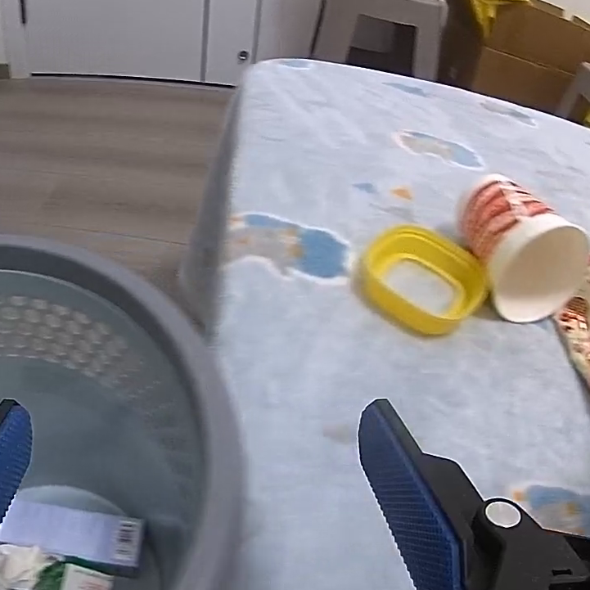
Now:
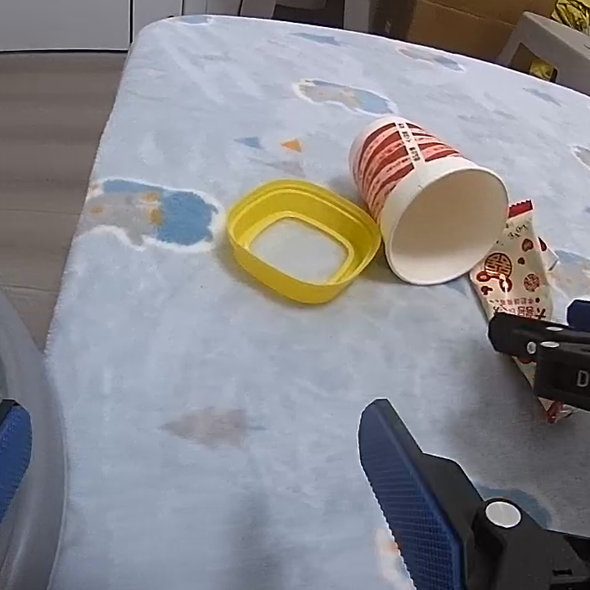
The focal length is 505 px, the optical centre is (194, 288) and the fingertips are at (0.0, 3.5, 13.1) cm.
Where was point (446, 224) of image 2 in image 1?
[541, 272]
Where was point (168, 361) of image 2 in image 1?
[322, 377]
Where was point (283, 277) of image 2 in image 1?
[411, 310]
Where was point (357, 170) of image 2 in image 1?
[463, 220]
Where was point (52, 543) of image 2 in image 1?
[239, 531]
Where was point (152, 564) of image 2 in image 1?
[320, 550]
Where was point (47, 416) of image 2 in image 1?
[226, 421]
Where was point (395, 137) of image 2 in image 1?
[500, 194]
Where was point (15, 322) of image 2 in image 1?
[192, 336]
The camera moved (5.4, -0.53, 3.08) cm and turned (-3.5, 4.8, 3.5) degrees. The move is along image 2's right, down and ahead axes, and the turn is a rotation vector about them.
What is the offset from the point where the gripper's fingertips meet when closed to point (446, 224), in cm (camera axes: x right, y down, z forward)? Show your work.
Match in image 1: (541, 272)
Lens distortion: too large to triangulate
Depth ≈ 22.6 cm
Right of the camera ≈ 12.5 cm
Down from the camera ≈ -3.1 cm
Offset = (right, down, depth) - fingertips = (12.5, -3.1, 22.6) - (0.0, 3.5, 13.1) = (12.5, -6.6, 9.5) cm
Would closing now pinch that exact spot? no
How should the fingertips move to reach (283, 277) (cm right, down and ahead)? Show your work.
Match in image 1: (411, 310)
Lens distortion: too large to triangulate
Depth ≈ 22.7 cm
Right of the camera = (x - centre x) × depth / focal length = (283 - 194) × 22.7 / 505 = 4.0 cm
Down from the camera = (y - centre y) × depth / focal length = (277 - 288) × 22.7 / 505 = -0.5 cm
Offset = (right, down, depth) - fingertips = (4.0, -0.5, 22.7) - (0.0, 3.5, 13.1) = (4.0, -4.0, 9.6) cm
Would closing now pinch that exact spot? no
